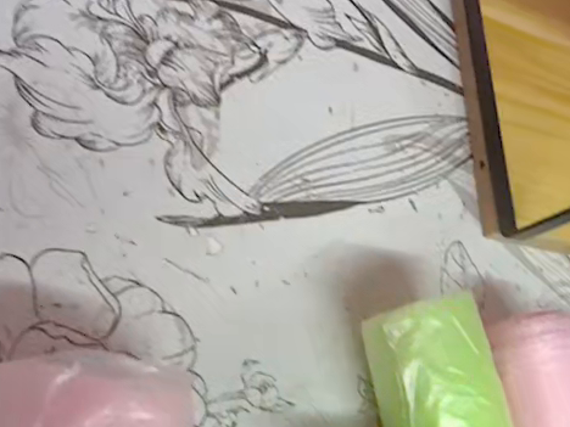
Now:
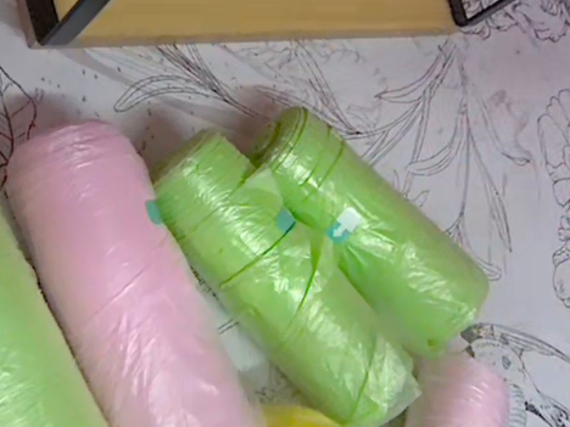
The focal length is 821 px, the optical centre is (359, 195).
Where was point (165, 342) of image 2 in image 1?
out of view
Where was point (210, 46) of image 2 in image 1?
out of view
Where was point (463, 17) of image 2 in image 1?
out of view
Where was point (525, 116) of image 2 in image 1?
out of view
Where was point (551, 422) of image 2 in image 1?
out of view
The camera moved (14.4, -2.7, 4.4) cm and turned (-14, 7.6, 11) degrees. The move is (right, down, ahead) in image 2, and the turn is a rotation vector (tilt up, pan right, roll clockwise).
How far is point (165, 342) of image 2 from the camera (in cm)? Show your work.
In image 1: out of view, so can't triangulate
Depth: about 31.0 cm
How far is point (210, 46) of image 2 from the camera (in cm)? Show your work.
In image 1: out of view, so can't triangulate
Depth: about 42.0 cm
